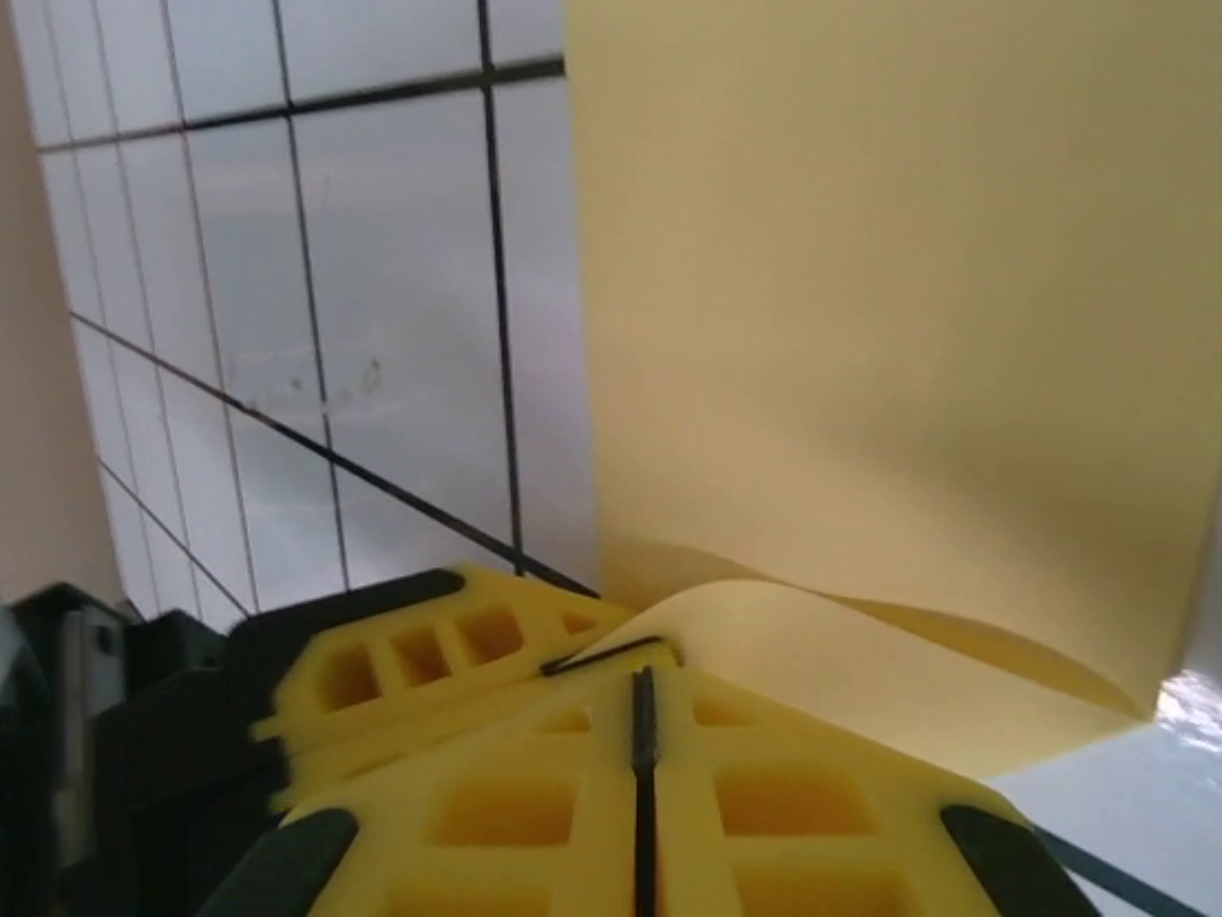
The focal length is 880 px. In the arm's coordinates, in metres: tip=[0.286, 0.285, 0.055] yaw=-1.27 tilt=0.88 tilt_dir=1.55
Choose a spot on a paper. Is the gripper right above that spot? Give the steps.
Paper: pixel (915, 255)
Spot straight below the gripper: (882, 596)
Offset right in the image ≈ 0.004 m
Offset up in the image ≈ 0.047 m
Image right, in the arm's axes = (cos(yaw), sin(yaw)) = (cos(-1.27), sin(-1.27)) = (0.296, -0.955)
Image up, in the arm's axes = (-sin(yaw), cos(yaw)) = (0.955, 0.296)
Move = offset right · image right + offset up · image up = 0.004 · (0.296, -0.955) + 0.047 · (0.955, 0.296) = (0.046, 0.010) m
New position = tip + move = (0.286, 0.285) + (0.046, 0.010) = (0.332, 0.295) m
Distance to move = √(0.046² + 0.010²) = 0.047 m
Lined up (within 0.02 m)? 0.047 ≥ 0.02, so no
